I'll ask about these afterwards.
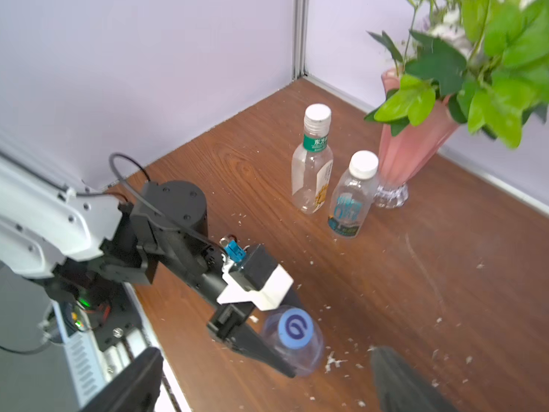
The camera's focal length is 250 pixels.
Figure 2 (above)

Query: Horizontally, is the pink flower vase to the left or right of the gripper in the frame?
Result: Right.
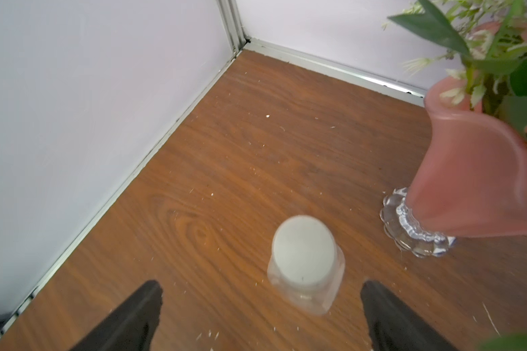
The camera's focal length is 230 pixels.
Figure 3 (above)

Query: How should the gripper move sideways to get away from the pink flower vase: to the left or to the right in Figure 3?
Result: Left.
